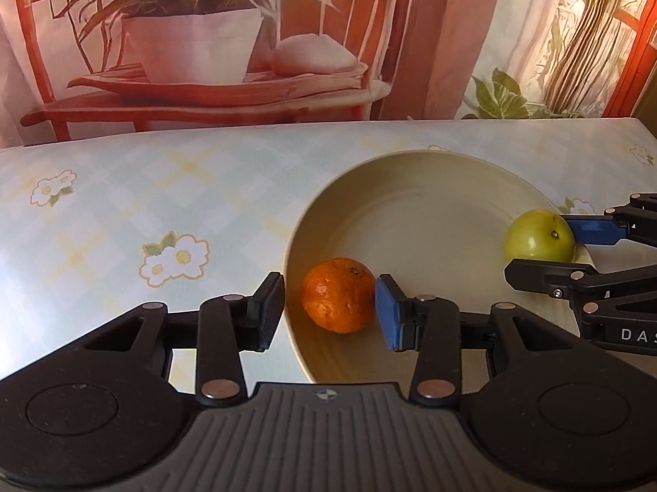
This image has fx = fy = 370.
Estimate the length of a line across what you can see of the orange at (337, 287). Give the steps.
Physical size ≈ 3.5 cm
Opposite edges: (337, 332), (338, 258)
Size in the image = √((338 − 337)² + (332 − 258)²) = 74 px
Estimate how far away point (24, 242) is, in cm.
19.9
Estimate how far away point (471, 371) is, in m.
0.166
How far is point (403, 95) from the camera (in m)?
0.428
